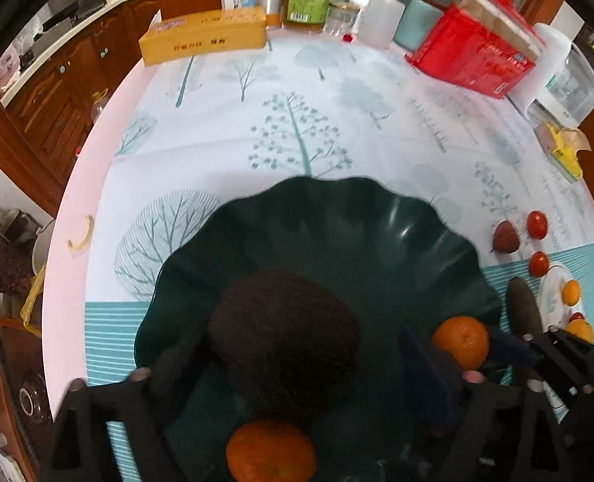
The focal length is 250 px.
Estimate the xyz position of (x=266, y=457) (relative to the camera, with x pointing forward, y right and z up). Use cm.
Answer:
(8.0, -1.5, -9.5)

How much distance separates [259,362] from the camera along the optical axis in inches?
2.72

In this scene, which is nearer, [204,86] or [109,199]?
[109,199]

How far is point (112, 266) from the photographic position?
14.3 cm

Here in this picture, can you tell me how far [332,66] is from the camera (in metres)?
0.27

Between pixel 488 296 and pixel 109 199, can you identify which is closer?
pixel 488 296

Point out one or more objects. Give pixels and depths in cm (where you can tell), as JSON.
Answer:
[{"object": "dark green wavy bowl", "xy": [346, 223], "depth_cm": 15.8}, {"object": "small orange", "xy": [270, 461], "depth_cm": 7.9}, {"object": "dark avocado", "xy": [285, 342], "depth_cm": 7.1}, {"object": "red box", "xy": [474, 51]}, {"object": "yellow box", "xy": [203, 35]}]

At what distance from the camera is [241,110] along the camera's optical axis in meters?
0.21

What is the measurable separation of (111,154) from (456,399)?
29.1cm

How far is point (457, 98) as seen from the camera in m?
0.30

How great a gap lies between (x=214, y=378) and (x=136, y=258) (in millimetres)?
96

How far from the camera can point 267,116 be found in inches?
8.31

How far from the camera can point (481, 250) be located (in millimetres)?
183

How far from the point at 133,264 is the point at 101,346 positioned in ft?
0.21

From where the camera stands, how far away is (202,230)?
0.13 m

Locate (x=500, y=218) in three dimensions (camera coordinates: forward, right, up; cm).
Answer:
(20.4, 21.5, 2.8)

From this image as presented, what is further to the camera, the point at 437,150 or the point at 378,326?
the point at 437,150

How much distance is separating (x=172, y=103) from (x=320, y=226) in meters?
0.21
